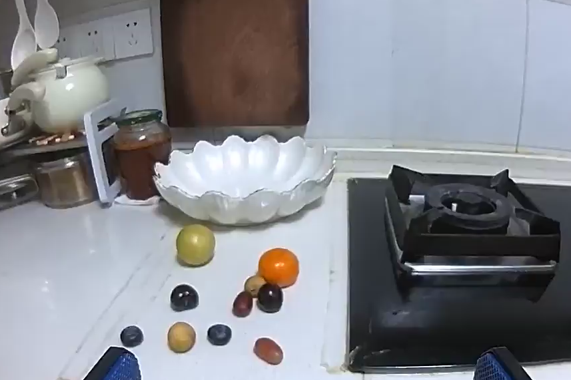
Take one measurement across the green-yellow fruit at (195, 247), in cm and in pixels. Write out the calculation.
Physical size ~ 4.9 cm
Edges: (195, 224), (195, 266)
Size in the image = 266 - 224 = 42 px
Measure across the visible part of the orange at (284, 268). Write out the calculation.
Physical size ~ 4.4 cm
Edges: (259, 258), (298, 274)
Size in the image = sqrt((298 - 259)**2 + (274 - 258)**2) = 42 px
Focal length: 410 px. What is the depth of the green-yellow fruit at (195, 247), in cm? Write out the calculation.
Distance = focal length * physical size / size in the image = 410 * 4.9 / 42 = 47.8 cm
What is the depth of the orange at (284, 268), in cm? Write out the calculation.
Distance = focal length * physical size / size in the image = 410 * 4.4 / 42 = 43.0 cm
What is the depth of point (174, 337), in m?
0.345
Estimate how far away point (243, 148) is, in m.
0.742
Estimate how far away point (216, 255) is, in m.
0.506
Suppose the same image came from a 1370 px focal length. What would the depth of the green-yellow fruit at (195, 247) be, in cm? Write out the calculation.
Distance = focal length * physical size / size in the image = 1370 * 4.9 / 42 = 159.8 cm
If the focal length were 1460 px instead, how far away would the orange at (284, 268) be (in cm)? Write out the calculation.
Distance = focal length * physical size / size in the image = 1460 * 4.4 / 42 = 153.0 cm
